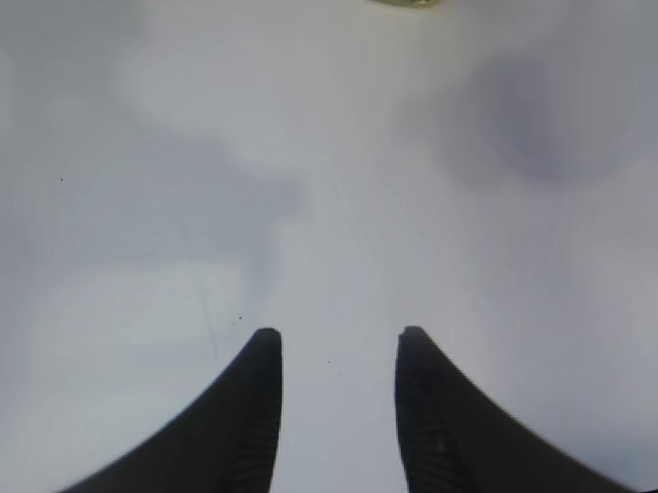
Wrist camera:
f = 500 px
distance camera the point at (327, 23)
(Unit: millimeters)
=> about 266 millimeters
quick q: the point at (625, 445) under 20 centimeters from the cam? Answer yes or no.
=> no
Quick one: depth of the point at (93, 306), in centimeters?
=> about 26.4 centimeters
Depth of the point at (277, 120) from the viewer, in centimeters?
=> about 26.6 centimeters
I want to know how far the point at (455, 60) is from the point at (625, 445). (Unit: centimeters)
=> about 22.7 centimeters
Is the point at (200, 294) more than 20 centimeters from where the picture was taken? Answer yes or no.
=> yes
